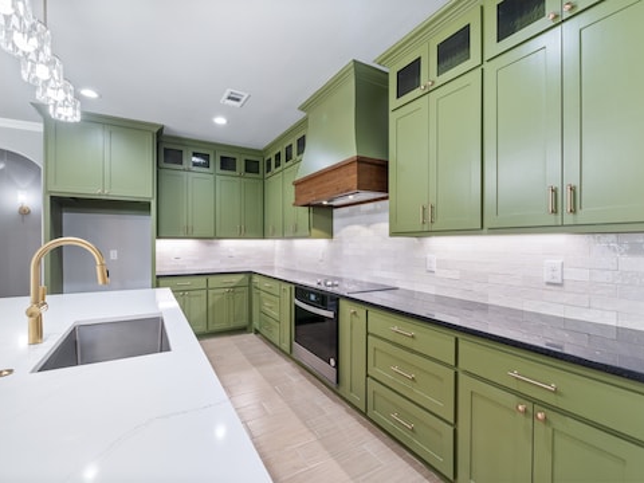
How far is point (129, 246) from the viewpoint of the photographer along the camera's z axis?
4.01 m

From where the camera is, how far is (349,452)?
1.89m

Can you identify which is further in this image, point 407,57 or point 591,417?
point 407,57

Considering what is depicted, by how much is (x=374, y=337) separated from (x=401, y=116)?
155 cm

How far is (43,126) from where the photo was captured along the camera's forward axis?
10.2 ft

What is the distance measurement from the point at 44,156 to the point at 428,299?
13.0ft

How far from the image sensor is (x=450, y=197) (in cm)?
186

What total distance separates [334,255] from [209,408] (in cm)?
284

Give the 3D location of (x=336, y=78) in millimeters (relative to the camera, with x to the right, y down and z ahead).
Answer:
(109, -1363, 2522)

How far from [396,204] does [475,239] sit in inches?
22.5

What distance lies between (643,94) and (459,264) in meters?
1.24

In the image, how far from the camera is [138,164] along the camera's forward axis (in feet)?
11.3

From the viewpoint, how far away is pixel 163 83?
2.55 m

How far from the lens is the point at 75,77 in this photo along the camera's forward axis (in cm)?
240

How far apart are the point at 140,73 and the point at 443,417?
323cm

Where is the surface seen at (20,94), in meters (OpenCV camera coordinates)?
(-2.84, -1.38, 2.67)

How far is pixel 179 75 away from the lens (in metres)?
2.44

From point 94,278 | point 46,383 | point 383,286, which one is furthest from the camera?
point 94,278

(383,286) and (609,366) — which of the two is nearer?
(609,366)

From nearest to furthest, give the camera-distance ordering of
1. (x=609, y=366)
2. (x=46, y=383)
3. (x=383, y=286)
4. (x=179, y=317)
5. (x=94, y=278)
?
1. (x=46, y=383)
2. (x=609, y=366)
3. (x=179, y=317)
4. (x=383, y=286)
5. (x=94, y=278)

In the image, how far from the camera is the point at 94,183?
324 centimetres

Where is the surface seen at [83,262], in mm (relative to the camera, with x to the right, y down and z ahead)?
(-3101, 269, 3732)

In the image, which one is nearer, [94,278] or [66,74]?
[66,74]
